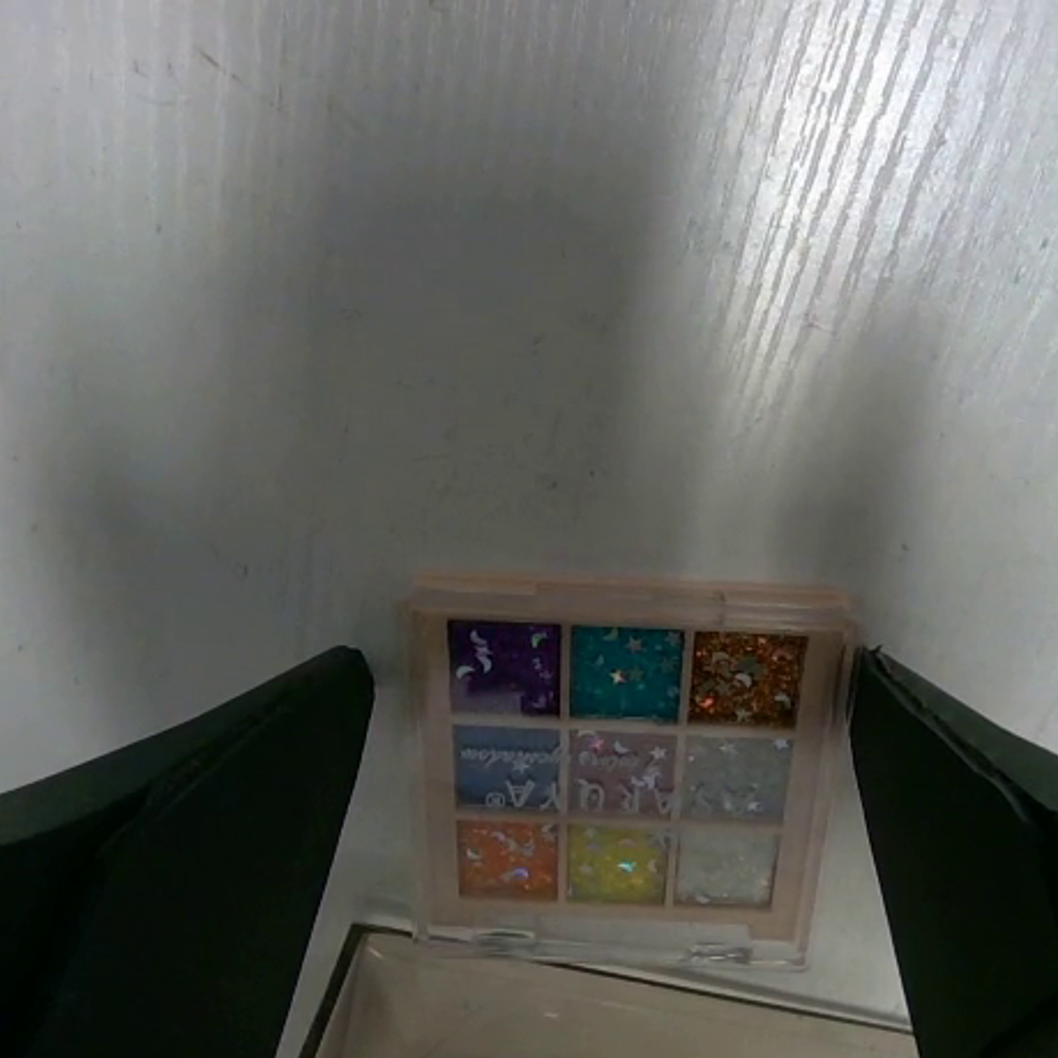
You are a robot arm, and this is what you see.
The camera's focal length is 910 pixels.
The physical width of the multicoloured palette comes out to 6.8 centimeters.
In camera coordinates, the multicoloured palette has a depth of 15.4 centimeters.
